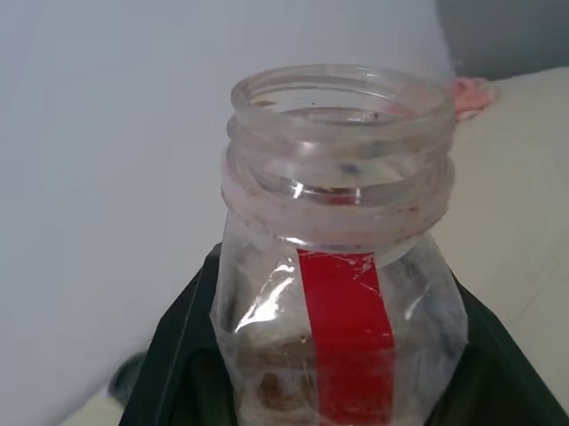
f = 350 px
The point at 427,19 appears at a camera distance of 0.82 meters.
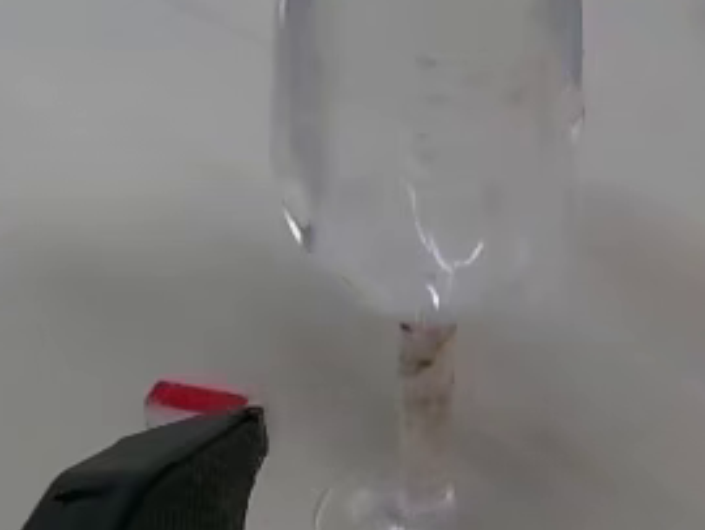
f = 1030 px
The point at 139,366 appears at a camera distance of 0.38 meters.
